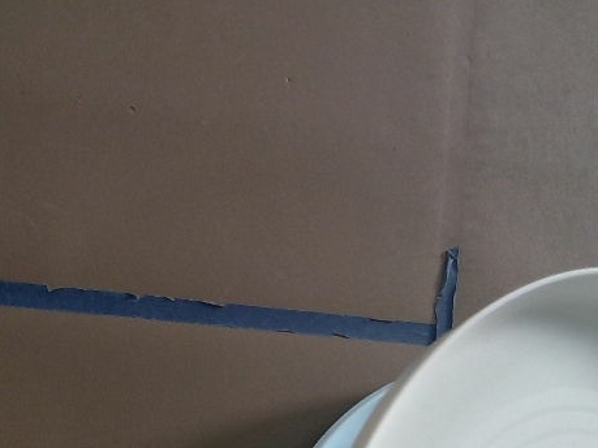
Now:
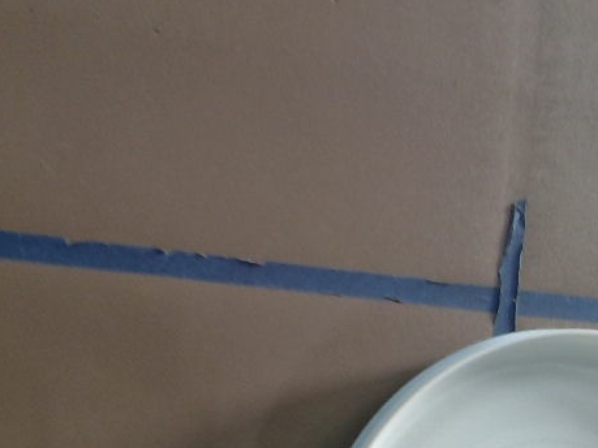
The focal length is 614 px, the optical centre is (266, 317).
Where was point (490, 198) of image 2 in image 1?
[426, 247]
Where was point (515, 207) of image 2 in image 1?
[449, 254]
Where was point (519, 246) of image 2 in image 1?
[453, 288]
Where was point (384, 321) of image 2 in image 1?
[333, 356]
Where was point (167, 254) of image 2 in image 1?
[138, 298]
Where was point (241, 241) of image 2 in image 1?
[205, 286]
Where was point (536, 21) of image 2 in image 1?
[464, 93]
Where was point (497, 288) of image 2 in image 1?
[433, 324]
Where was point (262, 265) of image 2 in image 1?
[223, 307]
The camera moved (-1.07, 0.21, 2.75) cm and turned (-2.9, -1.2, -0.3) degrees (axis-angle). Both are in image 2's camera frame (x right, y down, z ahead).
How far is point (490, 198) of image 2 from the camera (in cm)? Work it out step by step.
Match in image 1: (426, 247)
Lens distortion: small
Without the rotation = (426, 247) rotated by (2.9, 1.2, 0.3) degrees = (441, 216)
Parallax in x = 441 - 490 = -49 px
Pixels from centre = 441 - 266 = 175 px
Depth = (focal length * move right - pixels from centre * move ahead) / parallax = (614 * (-1.07) - 175 * 2.75) / (-49) = (-656.98 - 481.25) / (-49) = -1138.23 / (-49) = 23.2 cm
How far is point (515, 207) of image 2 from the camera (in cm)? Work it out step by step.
Match in image 1: (449, 254)
Lens distortion: small
Without the rotation = (449, 254) rotated by (2.9, 1.2, 0.3) degrees = (465, 223)
Parallax in x = 465 - 515 = -50 px
Pixels from centre = 465 - 266 = 199 px
Depth = (focal length * move right - pixels from centre * move ahead) / parallax = (614 * (-1.07) - 199 * 2.75) / (-50) = (-656.98 - 547.25) / (-50) = -1204.23 / (-50) = 24.1 cm
